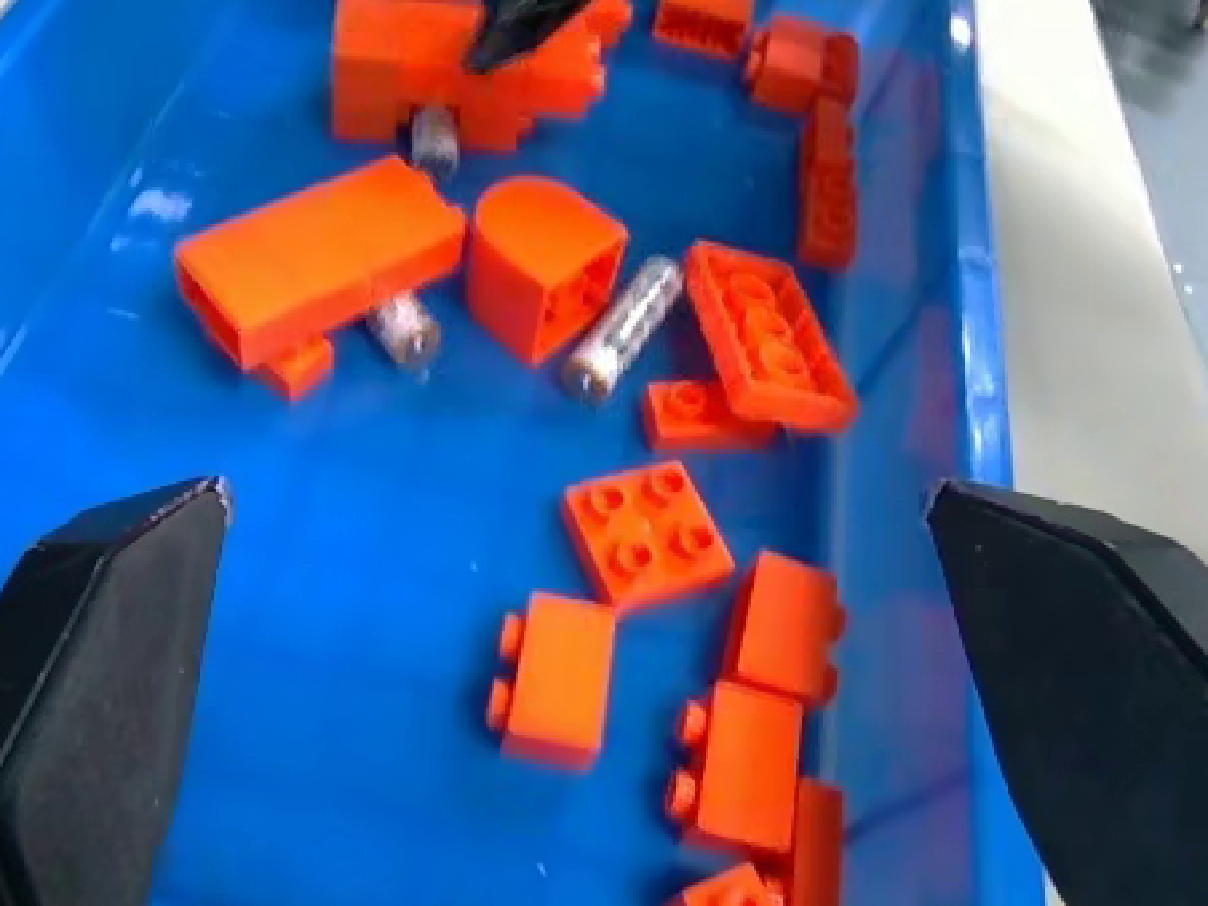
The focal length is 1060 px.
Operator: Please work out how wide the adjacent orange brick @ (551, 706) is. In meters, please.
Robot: Close to 0.018 m.
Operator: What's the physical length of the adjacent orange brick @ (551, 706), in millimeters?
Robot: Around 32 mm long.
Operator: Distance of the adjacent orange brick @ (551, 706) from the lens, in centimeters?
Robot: Roughly 20.1 cm.
